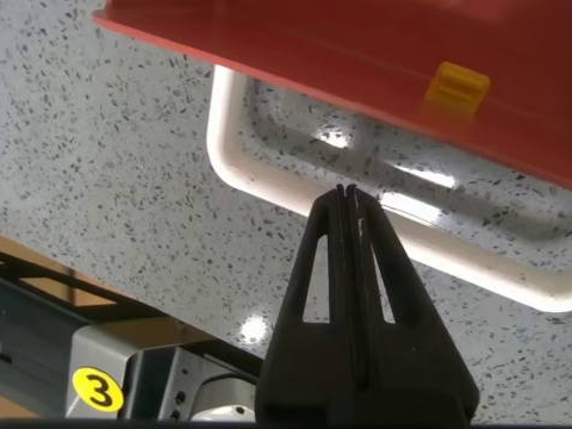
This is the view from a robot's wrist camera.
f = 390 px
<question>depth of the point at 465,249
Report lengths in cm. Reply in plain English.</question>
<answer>Looking through the camera, the point at 465,249 is about 13.8 centimetres away.</answer>
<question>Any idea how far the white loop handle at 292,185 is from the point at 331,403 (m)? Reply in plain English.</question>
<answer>The segment joining the white loop handle at 292,185 and the point at 331,403 has a length of 0.095 metres.</answer>
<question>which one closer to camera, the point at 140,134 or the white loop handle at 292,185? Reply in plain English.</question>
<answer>Comparing the point at 140,134 with the white loop handle at 292,185, the nearer to the camera is the white loop handle at 292,185.</answer>
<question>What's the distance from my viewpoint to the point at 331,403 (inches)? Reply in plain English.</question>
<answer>The camera is separated from the point at 331,403 by 2.4 inches.</answer>
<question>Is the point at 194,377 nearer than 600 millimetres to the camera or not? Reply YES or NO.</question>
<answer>YES.</answer>
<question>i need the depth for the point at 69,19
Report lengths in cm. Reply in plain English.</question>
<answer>Looking through the camera, the point at 69,19 is about 18.2 centimetres away.</answer>
